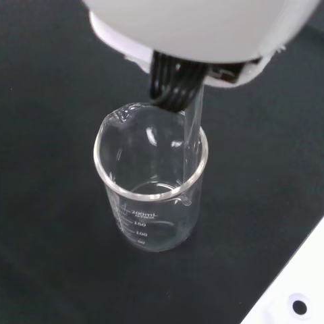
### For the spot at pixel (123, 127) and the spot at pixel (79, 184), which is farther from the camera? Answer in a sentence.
The spot at pixel (79, 184) sits farther back.

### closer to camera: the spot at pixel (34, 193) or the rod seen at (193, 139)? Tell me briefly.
Looks like the rod seen at (193, 139).

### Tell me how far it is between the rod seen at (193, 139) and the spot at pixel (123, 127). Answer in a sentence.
I get 47 mm.

